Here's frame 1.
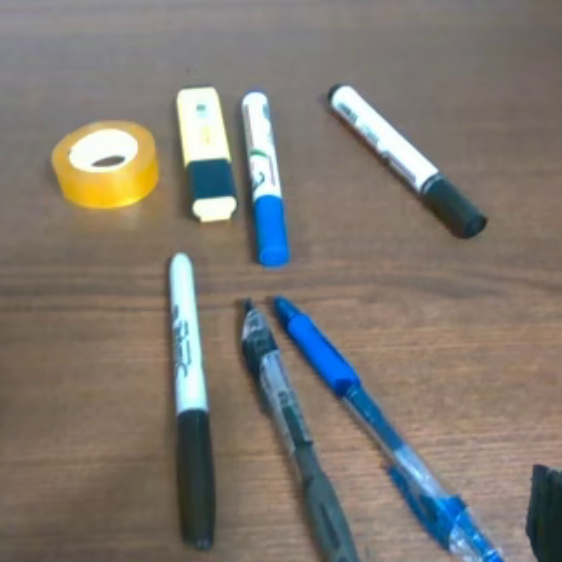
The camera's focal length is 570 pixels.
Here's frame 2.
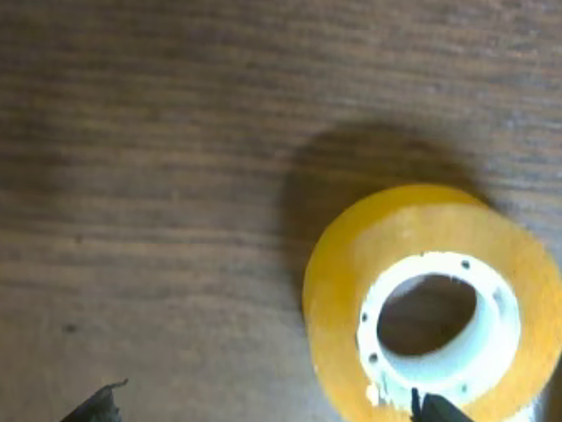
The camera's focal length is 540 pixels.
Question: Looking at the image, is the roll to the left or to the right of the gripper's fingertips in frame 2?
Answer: right

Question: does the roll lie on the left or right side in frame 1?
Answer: left

